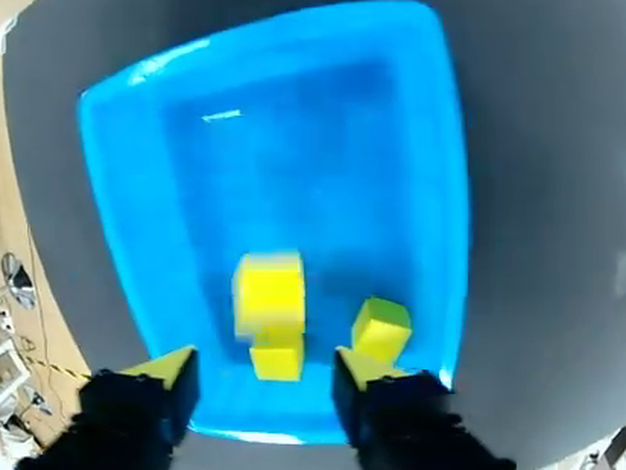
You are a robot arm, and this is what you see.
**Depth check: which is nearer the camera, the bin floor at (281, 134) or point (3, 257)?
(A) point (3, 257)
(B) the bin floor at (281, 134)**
(B) the bin floor at (281, 134)

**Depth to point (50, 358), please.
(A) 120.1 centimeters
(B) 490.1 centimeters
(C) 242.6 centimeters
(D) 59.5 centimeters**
(A) 120.1 centimeters

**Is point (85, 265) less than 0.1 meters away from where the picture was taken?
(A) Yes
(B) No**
(B) No

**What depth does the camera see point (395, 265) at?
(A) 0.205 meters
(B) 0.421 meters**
(A) 0.205 meters

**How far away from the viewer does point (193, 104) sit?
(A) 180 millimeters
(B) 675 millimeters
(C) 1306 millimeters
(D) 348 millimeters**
(A) 180 millimeters

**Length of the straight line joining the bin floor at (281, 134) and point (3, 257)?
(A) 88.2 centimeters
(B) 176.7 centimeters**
(B) 176.7 centimeters

